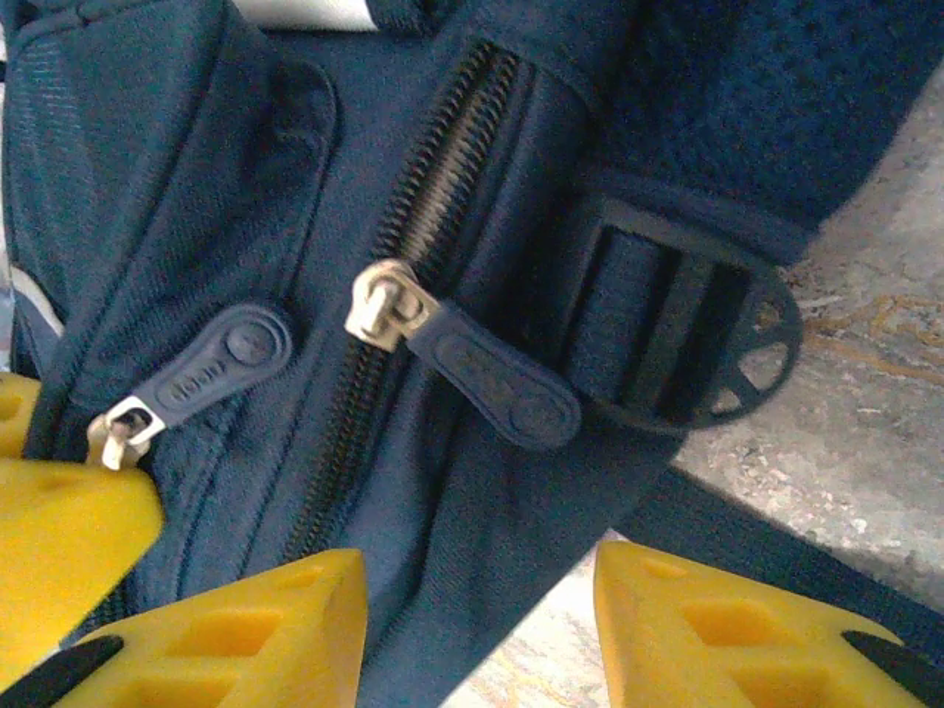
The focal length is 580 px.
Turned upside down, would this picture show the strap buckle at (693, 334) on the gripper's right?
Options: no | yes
no
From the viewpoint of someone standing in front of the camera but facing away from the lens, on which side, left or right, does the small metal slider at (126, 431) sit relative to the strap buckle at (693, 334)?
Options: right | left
left
